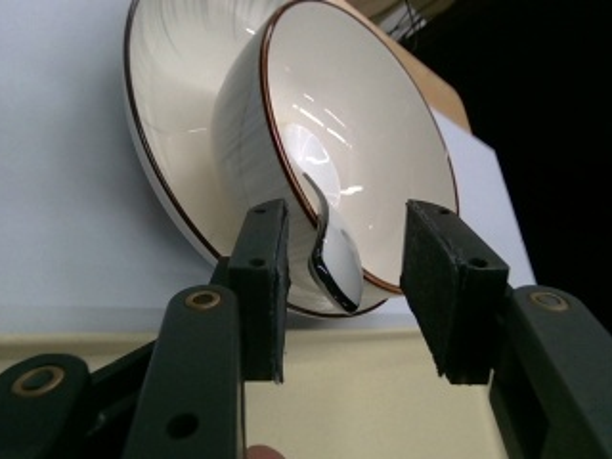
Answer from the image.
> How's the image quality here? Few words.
Slightly soft and grainy, but usable
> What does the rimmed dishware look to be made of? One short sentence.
It looks like glazed ceramic.
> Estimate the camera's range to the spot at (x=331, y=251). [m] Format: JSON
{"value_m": 0.092}
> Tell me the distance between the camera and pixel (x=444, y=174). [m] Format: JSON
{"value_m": 0.192}
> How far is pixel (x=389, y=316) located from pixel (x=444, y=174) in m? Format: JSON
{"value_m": 0.099}
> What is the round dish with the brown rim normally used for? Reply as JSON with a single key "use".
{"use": "holding food or drink"}
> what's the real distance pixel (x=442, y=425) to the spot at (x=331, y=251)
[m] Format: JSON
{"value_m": 0.208}
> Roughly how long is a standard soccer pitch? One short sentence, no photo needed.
A standard soccer pitch is about 105 metres long.
